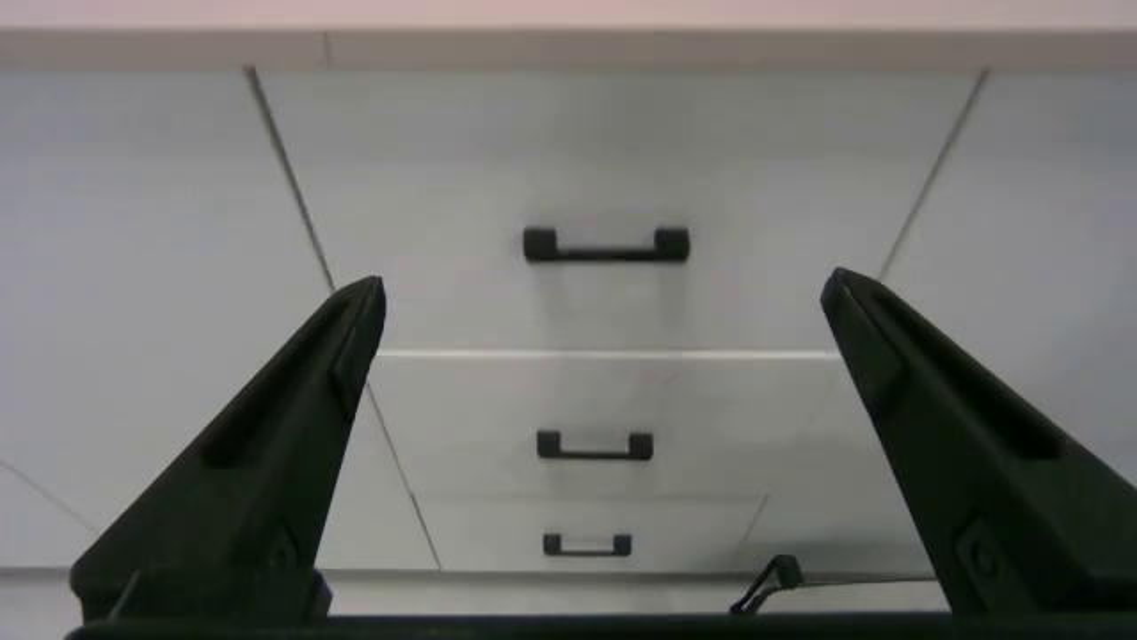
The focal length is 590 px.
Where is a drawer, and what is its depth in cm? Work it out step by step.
Location: (775, 162)
Opposite edges: (310, 210), (908, 210)
Size in pixels = 908 - 310 = 598 px
Actual size: about 35.2 cm
Depth = focal length * actual size / size in pixels = 590 * 35.2 / 598 = 34.7 cm
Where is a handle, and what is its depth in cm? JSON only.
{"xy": [668, 249], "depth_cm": 34.6}
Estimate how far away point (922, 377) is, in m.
0.096
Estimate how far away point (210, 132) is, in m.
0.304
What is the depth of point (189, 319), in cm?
41.7
